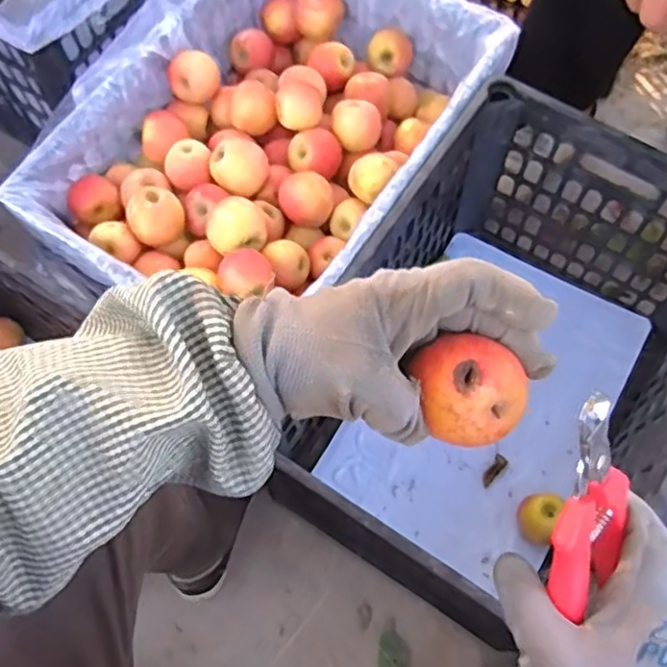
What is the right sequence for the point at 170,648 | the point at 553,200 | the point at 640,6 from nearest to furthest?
the point at 640,6
the point at 170,648
the point at 553,200

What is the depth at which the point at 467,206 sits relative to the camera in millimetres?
877

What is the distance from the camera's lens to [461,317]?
31.7cm

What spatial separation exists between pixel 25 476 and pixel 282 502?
1.825ft

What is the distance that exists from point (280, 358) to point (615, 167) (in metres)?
0.57

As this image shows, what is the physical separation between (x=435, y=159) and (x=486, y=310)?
0.41 meters

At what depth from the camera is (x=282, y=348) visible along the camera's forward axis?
0.29 m

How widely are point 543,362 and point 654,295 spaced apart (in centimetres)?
62.9

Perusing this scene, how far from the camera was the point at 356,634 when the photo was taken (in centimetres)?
74.8

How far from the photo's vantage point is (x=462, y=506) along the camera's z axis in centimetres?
78.7

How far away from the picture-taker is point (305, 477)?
55.9 cm

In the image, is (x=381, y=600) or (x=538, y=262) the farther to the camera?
(x=538, y=262)

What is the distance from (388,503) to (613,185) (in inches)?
17.56

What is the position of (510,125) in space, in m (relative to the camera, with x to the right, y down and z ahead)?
(0.200, -0.232, 0.755)

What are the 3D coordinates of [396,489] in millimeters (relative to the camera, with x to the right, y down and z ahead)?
(78, 193, 802)

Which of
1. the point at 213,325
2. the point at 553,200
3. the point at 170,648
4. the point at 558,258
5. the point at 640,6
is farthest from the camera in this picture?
the point at 558,258

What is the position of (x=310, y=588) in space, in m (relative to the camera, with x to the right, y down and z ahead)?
(-0.026, 0.303, 0.769)

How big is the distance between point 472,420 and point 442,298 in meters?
0.06

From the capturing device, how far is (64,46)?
32.84 inches

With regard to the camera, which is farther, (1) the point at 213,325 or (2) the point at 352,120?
(2) the point at 352,120

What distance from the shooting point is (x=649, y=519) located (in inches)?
12.06

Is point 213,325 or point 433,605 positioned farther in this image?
point 433,605

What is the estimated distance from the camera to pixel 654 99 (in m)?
1.07
